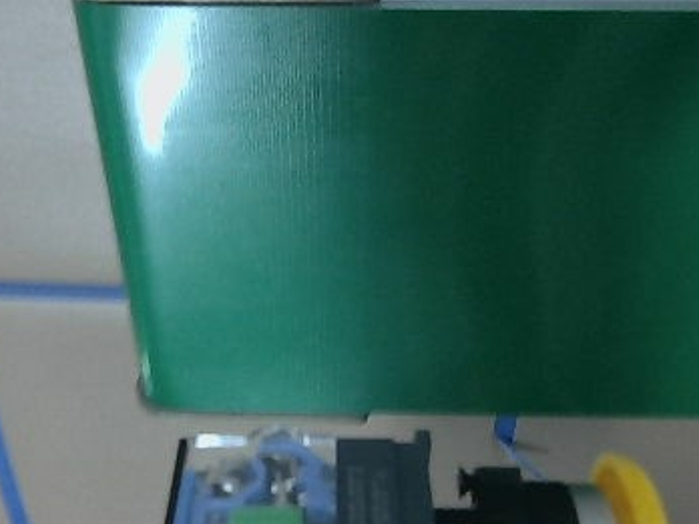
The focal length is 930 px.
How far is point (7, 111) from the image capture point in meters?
0.334

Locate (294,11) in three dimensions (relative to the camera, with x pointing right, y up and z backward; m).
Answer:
(-0.014, 0.062, -0.229)

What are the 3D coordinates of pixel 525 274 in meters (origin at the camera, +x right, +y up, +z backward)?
(0.052, -0.004, -0.280)

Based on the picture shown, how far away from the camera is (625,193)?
261mm

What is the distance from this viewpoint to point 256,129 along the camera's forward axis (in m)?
0.250

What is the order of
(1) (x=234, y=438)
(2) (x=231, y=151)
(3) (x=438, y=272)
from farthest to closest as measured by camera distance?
(3) (x=438, y=272), (2) (x=231, y=151), (1) (x=234, y=438)

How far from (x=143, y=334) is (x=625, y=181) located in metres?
0.155

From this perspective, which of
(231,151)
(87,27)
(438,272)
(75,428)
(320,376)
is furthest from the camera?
(75,428)

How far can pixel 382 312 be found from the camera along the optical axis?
290 mm

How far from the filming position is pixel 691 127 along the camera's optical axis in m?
0.248

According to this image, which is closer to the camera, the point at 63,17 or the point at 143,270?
the point at 143,270

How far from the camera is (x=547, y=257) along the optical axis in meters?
0.276

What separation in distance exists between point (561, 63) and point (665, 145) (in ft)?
0.129

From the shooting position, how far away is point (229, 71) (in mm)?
239

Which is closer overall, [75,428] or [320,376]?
[320,376]

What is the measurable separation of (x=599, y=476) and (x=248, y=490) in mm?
62

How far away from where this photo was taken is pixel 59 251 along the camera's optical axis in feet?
1.230

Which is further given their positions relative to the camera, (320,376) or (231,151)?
(320,376)

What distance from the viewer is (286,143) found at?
252 mm

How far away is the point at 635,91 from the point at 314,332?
12.1cm

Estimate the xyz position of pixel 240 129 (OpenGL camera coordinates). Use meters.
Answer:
(-0.030, 0.036, -0.250)

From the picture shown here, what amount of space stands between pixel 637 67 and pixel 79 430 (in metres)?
0.317

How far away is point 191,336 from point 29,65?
4.48 inches
